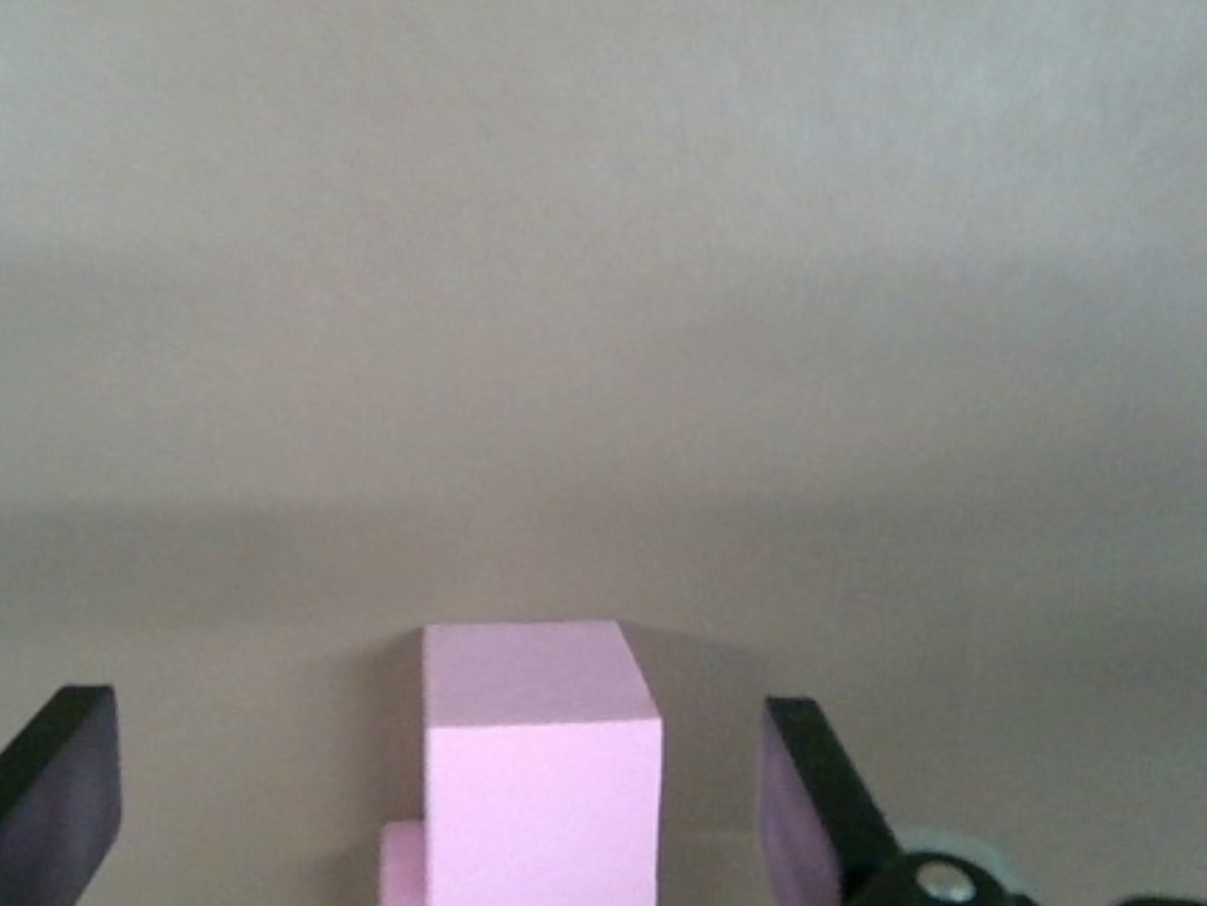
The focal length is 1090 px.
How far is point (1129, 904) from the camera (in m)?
0.10
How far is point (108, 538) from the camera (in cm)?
30.8
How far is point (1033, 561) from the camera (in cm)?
33.0
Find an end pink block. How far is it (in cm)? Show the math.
Location: (541, 777)
Opposite edges: (423, 782), (662, 782)
Size in pixels = 662 − 423 = 239 px
Real size ≈ 5.7 cm
Depth = focal length × real size / size in pixels = 1090 × 5.7 / 239 = 26.0 cm
